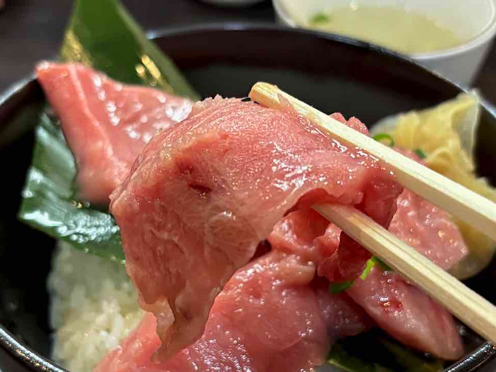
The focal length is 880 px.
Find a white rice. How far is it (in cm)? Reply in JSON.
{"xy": [118, 314], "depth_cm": 23.6}
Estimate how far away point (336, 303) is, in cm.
21.3
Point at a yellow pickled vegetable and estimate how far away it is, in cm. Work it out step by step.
Location: (449, 161)
Opposite edges: (430, 108), (486, 264)
Size in the image = √((486 − 430)² + (264 − 108)²) = 166 px
Real size ≈ 4.8 cm
Distance = focal length × real size / size in the image = 880 × 4.8 / 166 = 25.4 cm
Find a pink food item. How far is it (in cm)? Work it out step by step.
Location: (225, 203)
Opposite edges: (128, 272), (324, 135)
Size in the image = √((324 − 128)² + (272 − 135)²) = 239 px
Real size ≈ 4.9 cm
Distance = focal length × real size / size in the image = 880 × 4.9 / 239 = 18.0 cm
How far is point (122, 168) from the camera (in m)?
0.242
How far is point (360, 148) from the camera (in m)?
0.185
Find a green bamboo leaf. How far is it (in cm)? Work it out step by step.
Location: (61, 201)
Opposite edges: (36, 128), (113, 260)
Size in the image = √((113 − 36)² + (260 − 128)²) = 153 px
Real size ≈ 4.3 cm
Distance = focal length × real size / size in the image = 880 × 4.3 / 153 = 24.7 cm
